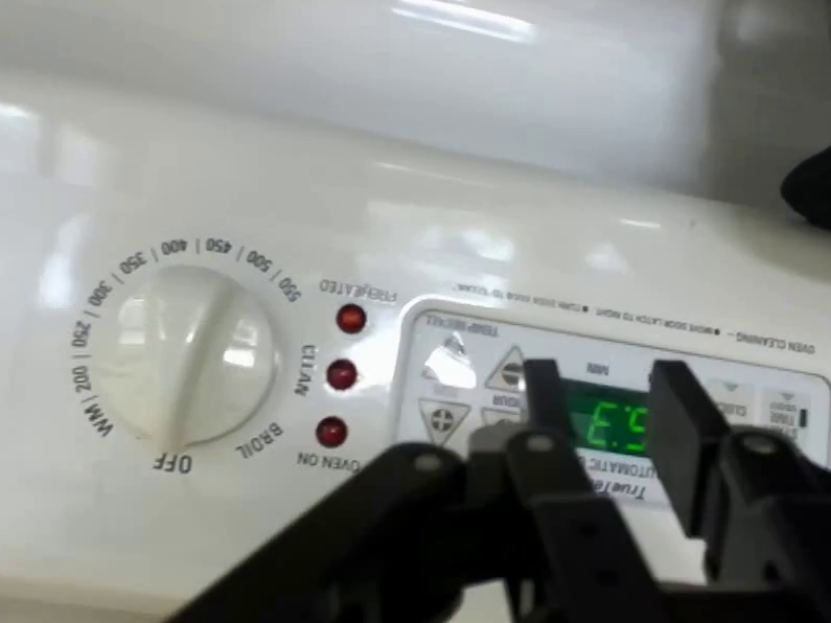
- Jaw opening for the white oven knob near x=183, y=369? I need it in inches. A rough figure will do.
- ~2in.
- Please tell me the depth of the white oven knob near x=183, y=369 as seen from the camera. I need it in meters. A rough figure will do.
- ~0.21m.
